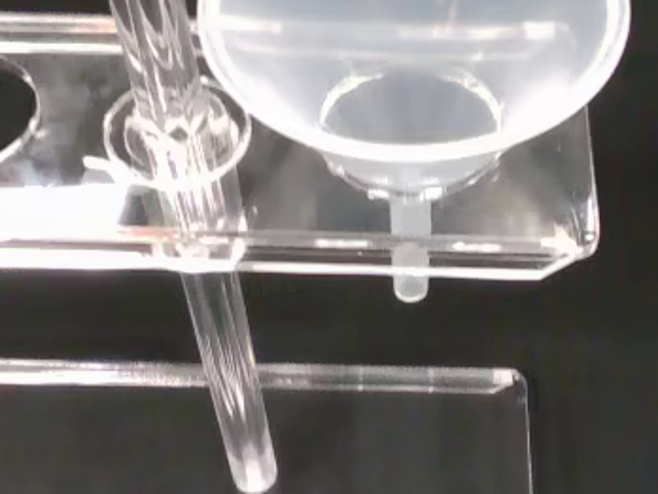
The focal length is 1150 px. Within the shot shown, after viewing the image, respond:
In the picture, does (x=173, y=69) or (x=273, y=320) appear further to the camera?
(x=273, y=320)

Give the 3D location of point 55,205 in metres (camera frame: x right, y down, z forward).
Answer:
(-0.062, -0.010, 0.267)

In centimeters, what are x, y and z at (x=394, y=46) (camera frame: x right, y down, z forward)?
(1.6, -4.9, 27.9)

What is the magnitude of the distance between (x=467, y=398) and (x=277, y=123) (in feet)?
0.77

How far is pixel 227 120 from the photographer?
27.5 cm

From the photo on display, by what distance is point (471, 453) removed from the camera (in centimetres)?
42.3

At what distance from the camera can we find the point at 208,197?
0.869 feet

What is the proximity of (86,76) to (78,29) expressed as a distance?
0.060ft

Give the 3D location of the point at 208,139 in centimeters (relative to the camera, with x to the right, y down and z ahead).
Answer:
(-2.8, -2.5, 27.2)

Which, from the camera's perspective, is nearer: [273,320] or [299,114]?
[299,114]

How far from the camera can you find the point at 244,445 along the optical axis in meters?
0.39

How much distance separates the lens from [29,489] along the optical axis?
42.4 cm

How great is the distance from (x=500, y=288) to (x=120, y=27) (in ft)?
0.83

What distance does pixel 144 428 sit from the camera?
1.435 ft

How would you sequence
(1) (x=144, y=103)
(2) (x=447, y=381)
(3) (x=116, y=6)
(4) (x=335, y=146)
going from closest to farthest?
(4) (x=335, y=146)
(3) (x=116, y=6)
(1) (x=144, y=103)
(2) (x=447, y=381)

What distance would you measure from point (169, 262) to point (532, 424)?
211 millimetres

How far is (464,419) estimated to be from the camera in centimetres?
43.2

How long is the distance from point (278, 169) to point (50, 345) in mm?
228

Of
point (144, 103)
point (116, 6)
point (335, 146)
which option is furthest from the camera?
point (144, 103)

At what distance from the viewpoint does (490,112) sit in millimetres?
271

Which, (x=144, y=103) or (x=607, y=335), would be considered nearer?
(x=144, y=103)

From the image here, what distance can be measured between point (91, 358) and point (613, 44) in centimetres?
28.2

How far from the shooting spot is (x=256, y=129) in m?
0.28
